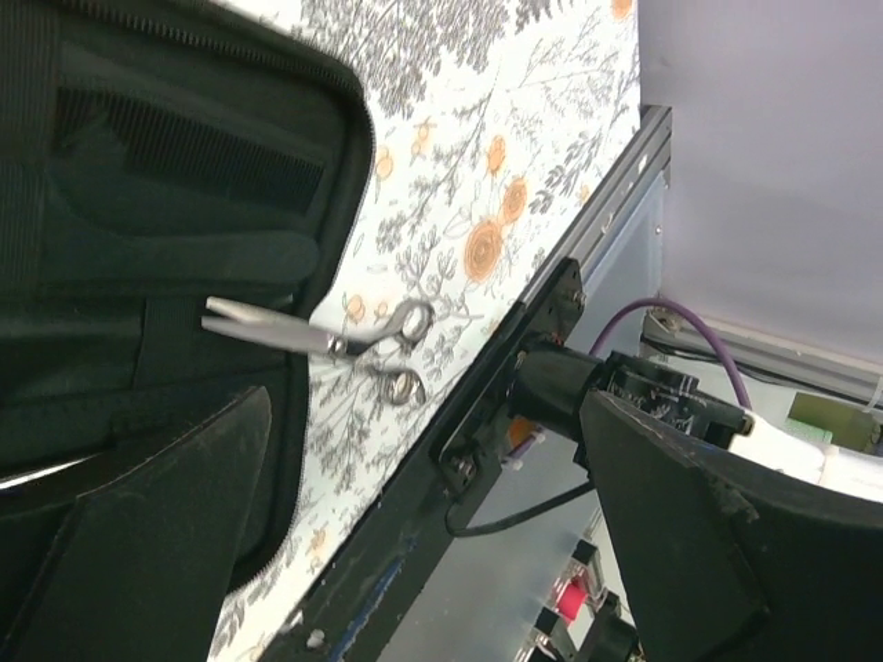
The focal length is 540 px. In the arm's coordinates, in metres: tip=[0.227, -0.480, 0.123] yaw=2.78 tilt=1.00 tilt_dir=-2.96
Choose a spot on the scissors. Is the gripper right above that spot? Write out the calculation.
Scissors: pixel (246, 323)
Going straight down, the gripper lands at: (230, 322)
Offset right in the picture ≈ 0.006 m
Offset up in the picture ≈ -0.002 m
Picture right, in the arm's axes = (cos(yaw), sin(yaw)) = (cos(2.78), sin(2.78)) = (-0.935, 0.354)
Picture up, in the arm's axes = (-sin(yaw), cos(yaw)) = (-0.354, -0.935)
Move = offset right · picture right + offset up · picture up = 0.006 · (-0.935, 0.354) + (-0.002) · (-0.354, -0.935) = (-0.005, 0.004) m
New position = tip + move = (0.227, -0.480) + (-0.005, 0.004) = (0.222, -0.476) m
Distance to move = √((-0.005)² + 0.004²) = 0.006 m
Lined up (within 0.02 m)? 0.006 < 0.02, so yes
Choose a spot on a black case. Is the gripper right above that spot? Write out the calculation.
Black case: pixel (188, 151)
Going straight down, the gripper lands at: (230, 322)
Offset right in the picture ≈ -0.011 m
Offset up in the picture ≈ 0.062 m
Picture right, in the arm's axes = (cos(yaw), sin(yaw)) = (cos(2.78), sin(2.78)) = (-0.935, 0.354)
Picture up, in the arm's axes = (-sin(yaw), cos(yaw)) = (-0.354, -0.935)
Move = offset right · picture right + offset up · picture up = -0.011 · (-0.935, 0.354) + 0.062 · (-0.354, -0.935) = (-0.012, -0.062) m
New position = tip + move = (0.227, -0.480) + (-0.012, -0.062) = (0.215, -0.542) m
Distance to move = √((-0.012)² + (-0.062)²) = 0.063 m
Lined up (within 0.02 m)? 0.063 ≥ 0.02, so no
